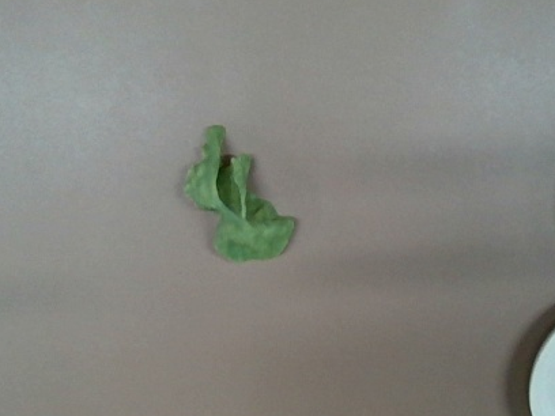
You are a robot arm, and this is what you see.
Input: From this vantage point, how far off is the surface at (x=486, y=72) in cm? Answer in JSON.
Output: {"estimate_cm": 48.1}
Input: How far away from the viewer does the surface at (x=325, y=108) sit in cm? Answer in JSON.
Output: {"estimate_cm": 48.1}
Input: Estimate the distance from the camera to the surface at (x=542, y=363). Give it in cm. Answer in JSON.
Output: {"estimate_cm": 50.7}
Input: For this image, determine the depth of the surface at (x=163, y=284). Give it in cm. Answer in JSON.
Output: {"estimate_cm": 49.9}
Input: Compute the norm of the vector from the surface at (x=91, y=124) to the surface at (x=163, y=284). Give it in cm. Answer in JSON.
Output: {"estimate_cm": 15.9}
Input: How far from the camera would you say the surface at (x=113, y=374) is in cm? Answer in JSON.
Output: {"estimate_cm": 50.9}
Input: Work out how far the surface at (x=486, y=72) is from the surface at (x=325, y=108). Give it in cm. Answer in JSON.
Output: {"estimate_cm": 14.7}
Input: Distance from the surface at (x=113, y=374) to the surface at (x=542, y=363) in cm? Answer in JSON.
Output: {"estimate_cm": 42.6}
